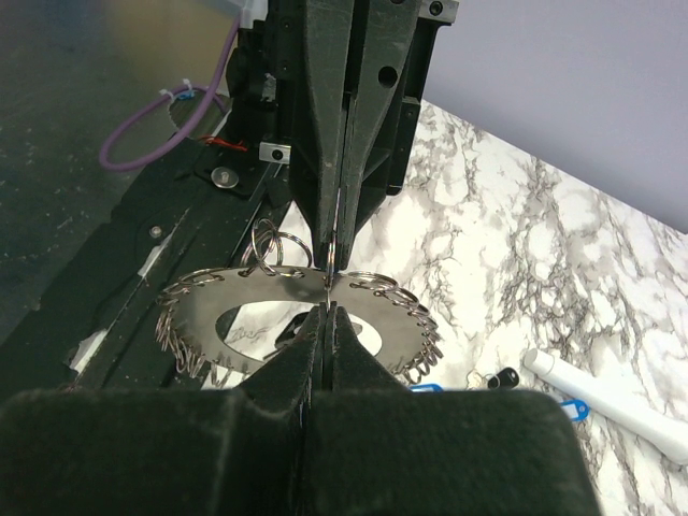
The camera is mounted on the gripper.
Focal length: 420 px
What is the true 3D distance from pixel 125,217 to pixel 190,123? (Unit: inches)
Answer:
About 4.7 in.
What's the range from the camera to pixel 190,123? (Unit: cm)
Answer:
About 37.6 cm.
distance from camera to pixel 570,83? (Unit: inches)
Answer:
About 26.0 in.
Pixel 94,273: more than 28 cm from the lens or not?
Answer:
Yes.
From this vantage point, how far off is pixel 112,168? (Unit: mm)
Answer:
About 388 mm.
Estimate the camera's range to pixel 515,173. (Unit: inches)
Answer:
About 27.0 in.
